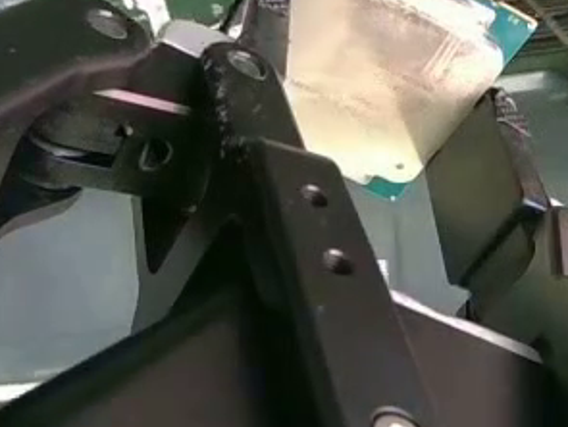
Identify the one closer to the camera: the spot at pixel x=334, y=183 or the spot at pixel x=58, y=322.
The spot at pixel x=334, y=183
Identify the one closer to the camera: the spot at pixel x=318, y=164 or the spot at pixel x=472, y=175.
The spot at pixel x=318, y=164
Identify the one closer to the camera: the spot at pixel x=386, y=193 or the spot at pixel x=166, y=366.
The spot at pixel x=166, y=366
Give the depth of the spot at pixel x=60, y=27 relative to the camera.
Roughly 3.8 in
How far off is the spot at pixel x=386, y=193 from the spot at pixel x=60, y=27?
Roughly 3.4 in
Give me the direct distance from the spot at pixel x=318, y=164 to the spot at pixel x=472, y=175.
Roughly 2.2 in
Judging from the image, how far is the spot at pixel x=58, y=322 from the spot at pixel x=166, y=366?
Roughly 8.6 in
